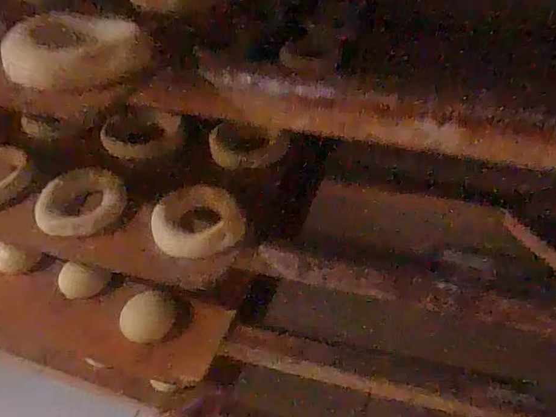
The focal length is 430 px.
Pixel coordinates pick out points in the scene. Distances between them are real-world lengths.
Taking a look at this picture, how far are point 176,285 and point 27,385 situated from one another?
0.71 meters

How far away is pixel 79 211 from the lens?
0.37 metres

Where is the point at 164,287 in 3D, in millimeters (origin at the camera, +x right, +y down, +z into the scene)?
(-117, 82, 443)

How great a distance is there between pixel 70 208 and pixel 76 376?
0.29 m

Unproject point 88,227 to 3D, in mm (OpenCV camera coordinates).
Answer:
(-155, 16, 360)

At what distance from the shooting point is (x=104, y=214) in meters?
0.36

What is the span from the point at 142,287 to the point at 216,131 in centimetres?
17.9

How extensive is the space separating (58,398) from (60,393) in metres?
0.01

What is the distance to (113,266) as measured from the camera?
1.451 ft

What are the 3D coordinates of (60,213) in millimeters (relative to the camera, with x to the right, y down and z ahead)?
(-179, 5, 363)

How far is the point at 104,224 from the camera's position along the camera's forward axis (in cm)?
36.2

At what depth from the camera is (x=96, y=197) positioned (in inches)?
15.02

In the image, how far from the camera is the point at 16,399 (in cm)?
89.4

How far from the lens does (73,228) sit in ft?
1.17

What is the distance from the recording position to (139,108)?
0.40m

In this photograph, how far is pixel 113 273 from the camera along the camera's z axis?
44.3 cm
